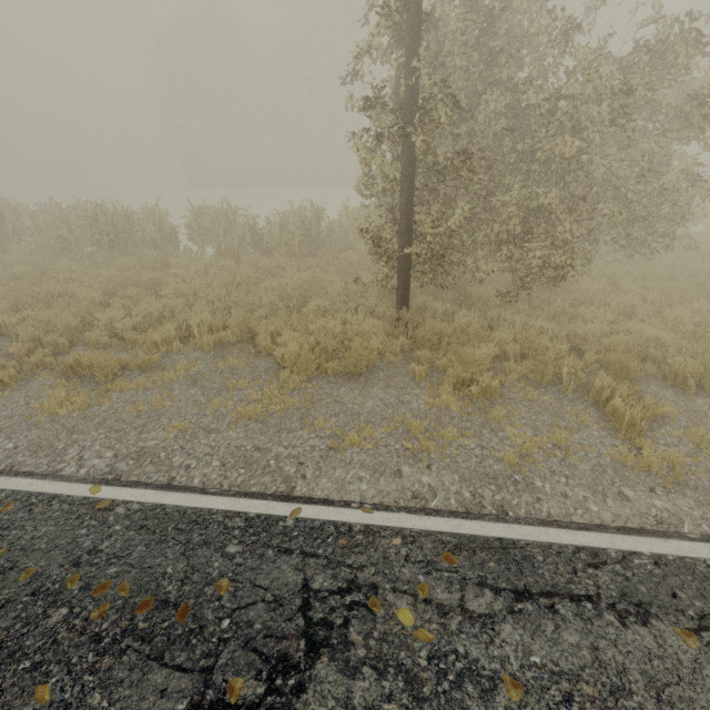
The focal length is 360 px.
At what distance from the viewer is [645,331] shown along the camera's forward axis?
21.6 ft

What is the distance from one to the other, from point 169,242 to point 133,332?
7.54 metres

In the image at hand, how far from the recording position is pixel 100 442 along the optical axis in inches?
195

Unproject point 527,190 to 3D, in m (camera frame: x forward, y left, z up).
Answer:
(7.53, -3.66, 3.49)

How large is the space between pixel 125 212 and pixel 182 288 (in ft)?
25.8

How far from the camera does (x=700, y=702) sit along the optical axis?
238cm

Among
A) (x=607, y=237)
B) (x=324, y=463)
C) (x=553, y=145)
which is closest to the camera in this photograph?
(x=324, y=463)

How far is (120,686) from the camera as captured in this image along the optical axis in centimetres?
251

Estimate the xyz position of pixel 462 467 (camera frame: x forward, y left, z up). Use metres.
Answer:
(4.41, -1.33, -1.40)

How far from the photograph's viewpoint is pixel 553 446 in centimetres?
467

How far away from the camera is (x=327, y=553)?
3.35 meters

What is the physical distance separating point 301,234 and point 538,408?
9.82 metres

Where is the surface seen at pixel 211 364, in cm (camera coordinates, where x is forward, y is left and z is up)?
(665, 269, -18)

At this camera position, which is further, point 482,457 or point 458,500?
point 482,457

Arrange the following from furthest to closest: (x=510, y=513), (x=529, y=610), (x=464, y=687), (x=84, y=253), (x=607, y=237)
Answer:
(x=84, y=253)
(x=607, y=237)
(x=510, y=513)
(x=529, y=610)
(x=464, y=687)

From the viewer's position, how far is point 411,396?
5660 mm

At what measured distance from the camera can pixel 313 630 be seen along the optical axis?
2785mm

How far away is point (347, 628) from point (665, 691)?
2213mm

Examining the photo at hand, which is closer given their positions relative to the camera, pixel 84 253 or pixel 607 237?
pixel 607 237

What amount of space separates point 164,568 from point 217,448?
5.56 feet

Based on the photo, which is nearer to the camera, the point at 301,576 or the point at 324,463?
the point at 301,576
